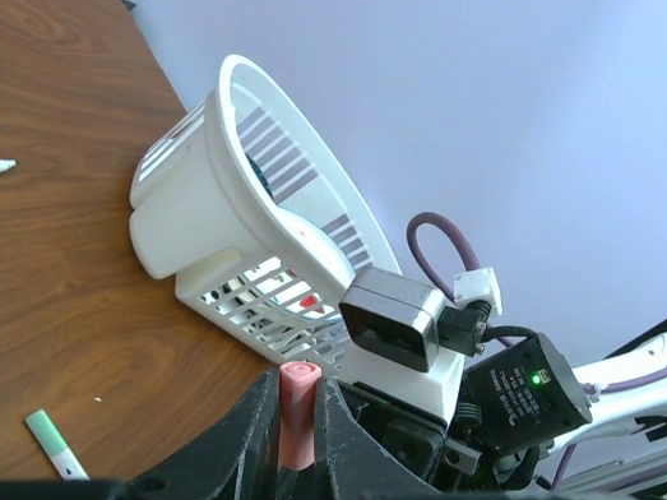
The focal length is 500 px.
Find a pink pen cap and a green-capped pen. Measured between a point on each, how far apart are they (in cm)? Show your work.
Pink pen cap: at (297, 387), depth ≈ 13.4 cm
Green-capped pen: at (56, 443), depth ≈ 31.7 cm
Gap in the image plane ≈ 17.8 cm
Depth gap = 31.7 − 13.4 = 18.3 cm
Distance = √(gap in the image plane² + depth gap²) = √(17.8² + 18.3²) = 25.5 cm
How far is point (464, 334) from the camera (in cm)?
20.9
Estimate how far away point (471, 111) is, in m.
0.710
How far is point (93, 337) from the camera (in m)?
0.396
